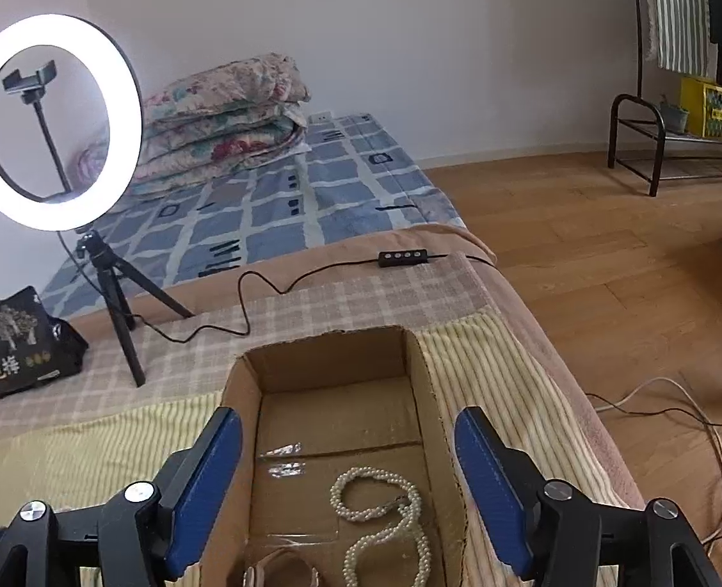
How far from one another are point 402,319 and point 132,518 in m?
0.414

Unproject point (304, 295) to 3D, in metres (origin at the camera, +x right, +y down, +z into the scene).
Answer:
(-0.076, 0.002, 0.529)

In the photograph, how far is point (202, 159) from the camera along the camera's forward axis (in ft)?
3.469

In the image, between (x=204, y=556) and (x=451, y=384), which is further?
(x=451, y=384)

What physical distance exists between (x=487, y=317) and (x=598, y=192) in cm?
128.9

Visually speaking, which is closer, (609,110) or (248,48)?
(248,48)

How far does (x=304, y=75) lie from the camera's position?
4.568 ft

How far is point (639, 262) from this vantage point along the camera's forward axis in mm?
972

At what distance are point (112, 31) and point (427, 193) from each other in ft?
4.815

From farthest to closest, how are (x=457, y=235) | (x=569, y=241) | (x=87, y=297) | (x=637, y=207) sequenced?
(x=637, y=207), (x=569, y=241), (x=87, y=297), (x=457, y=235)

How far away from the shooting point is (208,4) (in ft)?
3.748

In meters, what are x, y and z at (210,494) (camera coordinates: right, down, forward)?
(-0.037, 0.049, 0.082)

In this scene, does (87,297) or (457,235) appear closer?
(457,235)

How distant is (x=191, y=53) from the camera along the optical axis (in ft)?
4.097

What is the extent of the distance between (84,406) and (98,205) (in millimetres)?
266

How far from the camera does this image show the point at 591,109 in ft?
5.122

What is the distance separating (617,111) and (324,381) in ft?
5.669

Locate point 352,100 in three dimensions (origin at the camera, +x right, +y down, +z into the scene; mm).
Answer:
(-28, -792, 1486)

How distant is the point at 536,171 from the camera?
154.4 cm

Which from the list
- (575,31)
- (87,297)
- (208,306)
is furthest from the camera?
(575,31)

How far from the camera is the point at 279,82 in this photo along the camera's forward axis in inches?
37.75

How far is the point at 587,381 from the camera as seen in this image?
706mm

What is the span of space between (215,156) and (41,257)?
0.585m
